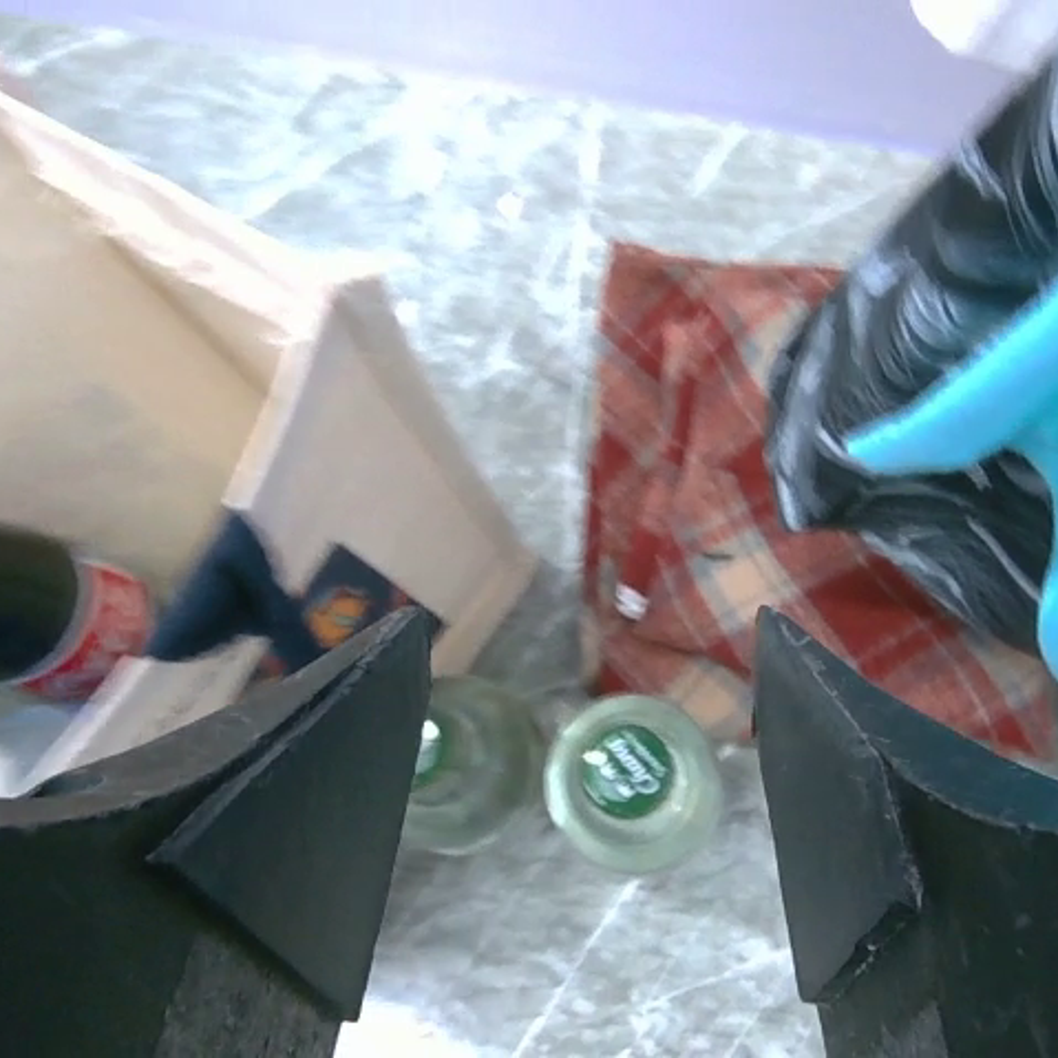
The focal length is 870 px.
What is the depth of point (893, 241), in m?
0.270
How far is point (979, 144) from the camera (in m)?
0.226
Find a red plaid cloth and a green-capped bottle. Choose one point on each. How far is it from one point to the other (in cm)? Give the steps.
Red plaid cloth: pixel (692, 548), depth ≈ 41.0 cm
Green-capped bottle: pixel (632, 783), depth ≈ 25.3 cm
Offset across the image ≈ 7.0 cm
Depth offset = 41.0 - 25.3 = 15.7 cm
Straight-line distance = √(offset across the image² + depth offset²) = √(7.0² + 15.7²) = 17.2 cm
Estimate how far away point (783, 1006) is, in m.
0.379
